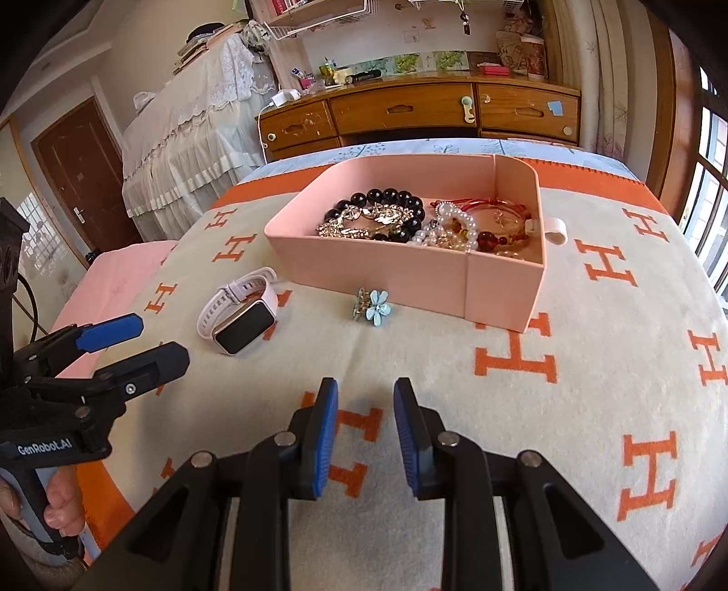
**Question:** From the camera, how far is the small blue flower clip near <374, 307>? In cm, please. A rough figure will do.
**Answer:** 16 cm.

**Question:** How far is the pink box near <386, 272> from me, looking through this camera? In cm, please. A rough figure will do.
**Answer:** Looks like 15 cm.

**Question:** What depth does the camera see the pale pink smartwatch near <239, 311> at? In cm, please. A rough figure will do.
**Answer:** The pale pink smartwatch near <239, 311> sits about 17 cm away.

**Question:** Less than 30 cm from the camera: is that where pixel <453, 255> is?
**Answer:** yes

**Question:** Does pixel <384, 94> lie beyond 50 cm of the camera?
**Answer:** yes

